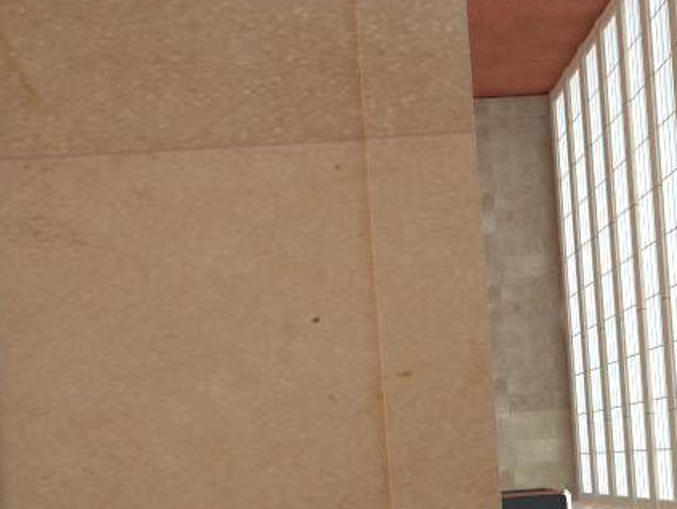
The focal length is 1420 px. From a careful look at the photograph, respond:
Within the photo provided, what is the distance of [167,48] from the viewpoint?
7294 millimetres

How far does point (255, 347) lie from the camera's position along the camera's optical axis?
7.08 m

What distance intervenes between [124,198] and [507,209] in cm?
5565

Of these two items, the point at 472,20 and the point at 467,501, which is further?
the point at 472,20

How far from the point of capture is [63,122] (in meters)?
7.23

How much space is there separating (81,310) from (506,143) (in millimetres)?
56373

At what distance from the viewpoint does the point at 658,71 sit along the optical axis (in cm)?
4488

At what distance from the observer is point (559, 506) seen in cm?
1306

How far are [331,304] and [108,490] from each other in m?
1.44

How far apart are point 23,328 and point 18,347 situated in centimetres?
10

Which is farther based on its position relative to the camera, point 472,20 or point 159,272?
point 472,20

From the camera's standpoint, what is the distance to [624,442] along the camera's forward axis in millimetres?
50761

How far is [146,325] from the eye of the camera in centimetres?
709

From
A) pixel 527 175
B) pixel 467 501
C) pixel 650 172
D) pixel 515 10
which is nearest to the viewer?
pixel 467 501

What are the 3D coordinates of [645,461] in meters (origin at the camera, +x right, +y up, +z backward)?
(10.64, -7.10, -48.34)

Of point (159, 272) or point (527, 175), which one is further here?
point (527, 175)

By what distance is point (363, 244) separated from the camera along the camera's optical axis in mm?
7171

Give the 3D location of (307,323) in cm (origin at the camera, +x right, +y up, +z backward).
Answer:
(-16, -34, -711)

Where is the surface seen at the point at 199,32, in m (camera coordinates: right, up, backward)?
(-0.68, 1.08, -7.31)

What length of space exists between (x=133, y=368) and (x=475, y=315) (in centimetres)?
172

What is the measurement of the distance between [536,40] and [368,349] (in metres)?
49.1

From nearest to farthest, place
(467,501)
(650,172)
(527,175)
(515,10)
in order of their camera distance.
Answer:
1. (467,501)
2. (650,172)
3. (515,10)
4. (527,175)

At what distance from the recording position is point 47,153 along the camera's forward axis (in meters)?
7.20
